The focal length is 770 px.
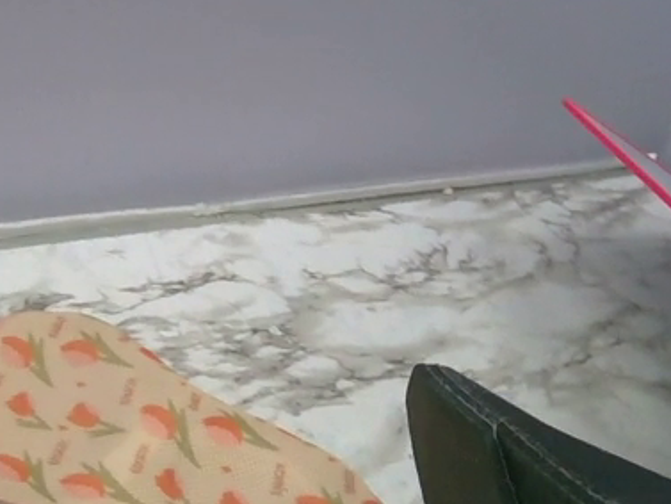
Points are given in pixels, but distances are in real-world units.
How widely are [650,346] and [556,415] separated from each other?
13.8 cm

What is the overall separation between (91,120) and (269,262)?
0.200 meters

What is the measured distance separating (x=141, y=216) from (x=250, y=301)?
0.482 feet

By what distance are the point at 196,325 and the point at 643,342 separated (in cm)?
38.7

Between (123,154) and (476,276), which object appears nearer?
(123,154)

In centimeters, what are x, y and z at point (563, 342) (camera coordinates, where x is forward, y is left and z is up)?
(68.6, -19.0, -7.8)

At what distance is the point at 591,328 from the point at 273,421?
12.23 inches

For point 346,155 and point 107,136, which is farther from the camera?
point 346,155

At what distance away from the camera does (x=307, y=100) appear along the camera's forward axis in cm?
73.2

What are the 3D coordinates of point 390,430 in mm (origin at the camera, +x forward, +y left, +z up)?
(573, -39, -131)

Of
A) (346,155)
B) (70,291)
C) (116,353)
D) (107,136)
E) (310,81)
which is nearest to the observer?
(116,353)

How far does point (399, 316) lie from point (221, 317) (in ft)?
0.504

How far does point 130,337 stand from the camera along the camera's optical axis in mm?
592

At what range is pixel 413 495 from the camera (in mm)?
533

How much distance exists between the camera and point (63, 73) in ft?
2.009

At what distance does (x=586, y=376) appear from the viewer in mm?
657

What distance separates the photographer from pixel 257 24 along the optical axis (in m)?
0.660

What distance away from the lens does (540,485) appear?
9.3 centimetres

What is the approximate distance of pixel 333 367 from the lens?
2.004 feet

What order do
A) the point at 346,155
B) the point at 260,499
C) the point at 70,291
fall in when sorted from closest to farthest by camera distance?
the point at 260,499, the point at 70,291, the point at 346,155

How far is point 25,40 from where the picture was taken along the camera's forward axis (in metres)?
0.582

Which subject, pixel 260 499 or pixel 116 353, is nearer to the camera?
pixel 260 499

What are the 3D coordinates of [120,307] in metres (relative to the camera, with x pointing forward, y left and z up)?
(0.616, 0.178, -0.045)
